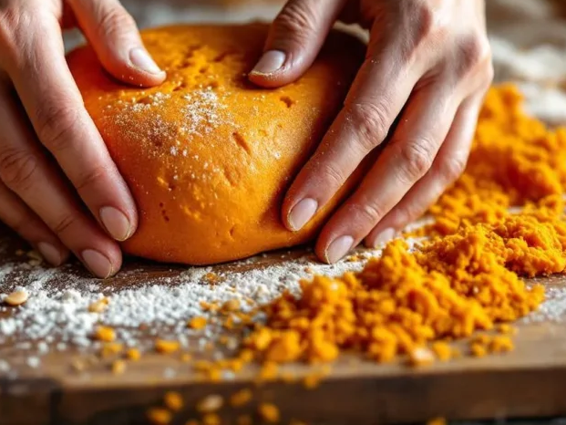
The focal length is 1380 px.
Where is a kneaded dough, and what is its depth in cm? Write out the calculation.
Position in the image: (216, 138)
Opposite edges: (132, 189), (362, 51)
Apparent span = √((362 - 132)² + (189 - 51)²) = 268 px
True span ≈ 9.6 cm
Distance = focal length · true span / apparent span = 1380 · 9.6 / 268 = 49.4 cm
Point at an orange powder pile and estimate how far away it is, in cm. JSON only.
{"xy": [447, 260], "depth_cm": 47.8}
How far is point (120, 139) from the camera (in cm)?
49.4
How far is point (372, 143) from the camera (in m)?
0.496
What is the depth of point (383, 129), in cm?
49.7
